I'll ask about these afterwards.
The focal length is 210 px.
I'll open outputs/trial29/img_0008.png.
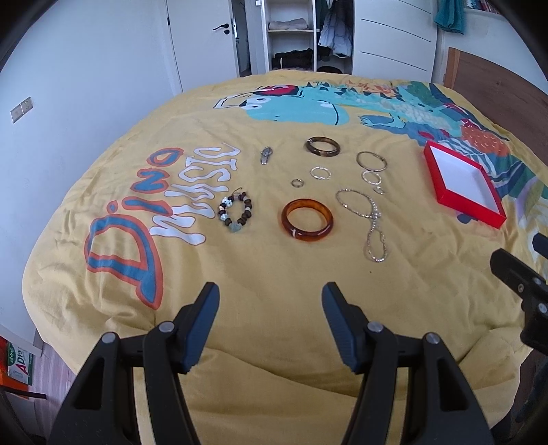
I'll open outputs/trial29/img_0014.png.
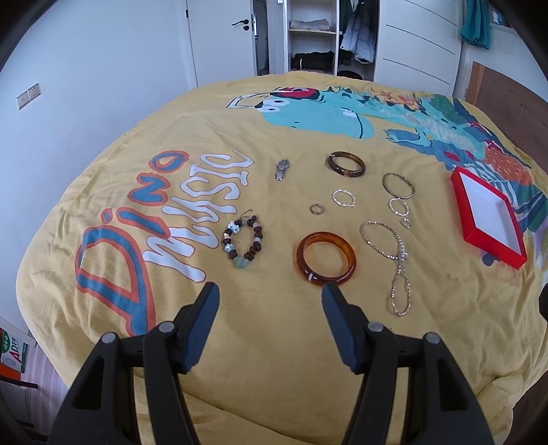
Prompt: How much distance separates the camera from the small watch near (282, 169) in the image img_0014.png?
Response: 37.3 cm

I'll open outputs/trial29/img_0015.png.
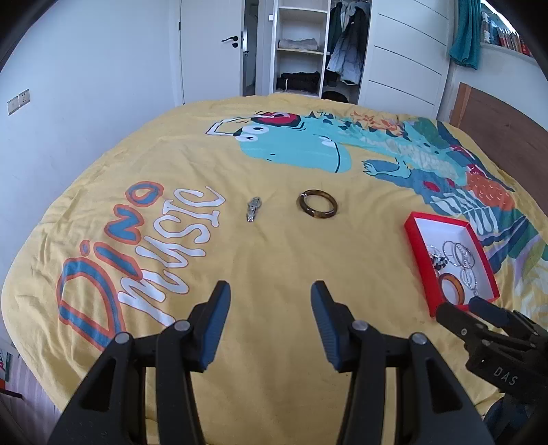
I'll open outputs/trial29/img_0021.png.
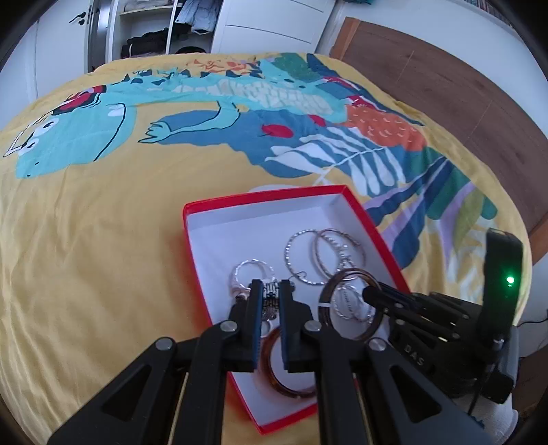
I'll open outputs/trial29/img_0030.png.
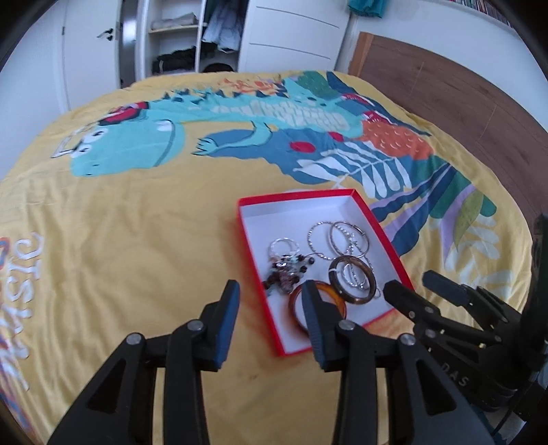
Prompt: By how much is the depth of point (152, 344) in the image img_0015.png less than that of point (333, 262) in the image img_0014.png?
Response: 18.0 cm

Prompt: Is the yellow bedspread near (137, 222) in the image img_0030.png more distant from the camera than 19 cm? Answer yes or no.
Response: Yes

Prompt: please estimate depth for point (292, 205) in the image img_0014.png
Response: 31.4 cm

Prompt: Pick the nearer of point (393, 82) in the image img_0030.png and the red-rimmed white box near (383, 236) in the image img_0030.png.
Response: The red-rimmed white box near (383, 236) in the image img_0030.png

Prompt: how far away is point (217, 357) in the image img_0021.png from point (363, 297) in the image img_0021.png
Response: 17.6 cm

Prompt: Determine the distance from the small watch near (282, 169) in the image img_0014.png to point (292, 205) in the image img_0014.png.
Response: 9.5 cm

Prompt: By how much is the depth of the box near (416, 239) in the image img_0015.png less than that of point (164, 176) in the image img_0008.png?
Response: 6.6 cm

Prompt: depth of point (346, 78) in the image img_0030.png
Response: 77.1 cm

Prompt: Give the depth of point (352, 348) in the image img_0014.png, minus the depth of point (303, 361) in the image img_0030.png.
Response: -13.1 cm

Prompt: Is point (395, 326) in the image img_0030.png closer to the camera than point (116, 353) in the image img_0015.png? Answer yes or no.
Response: No

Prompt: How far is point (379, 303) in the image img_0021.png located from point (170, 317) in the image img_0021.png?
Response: 18.7 cm

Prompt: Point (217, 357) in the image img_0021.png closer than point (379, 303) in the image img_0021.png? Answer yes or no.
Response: Yes

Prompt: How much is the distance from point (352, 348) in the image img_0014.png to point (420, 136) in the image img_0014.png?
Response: 67.9 cm

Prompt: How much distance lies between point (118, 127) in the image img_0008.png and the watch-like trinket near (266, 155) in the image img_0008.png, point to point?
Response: 163.8 cm

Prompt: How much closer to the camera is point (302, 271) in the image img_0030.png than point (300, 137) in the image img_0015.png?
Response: 35.0 cm

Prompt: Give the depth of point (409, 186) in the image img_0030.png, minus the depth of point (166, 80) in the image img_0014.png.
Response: -104.5 cm

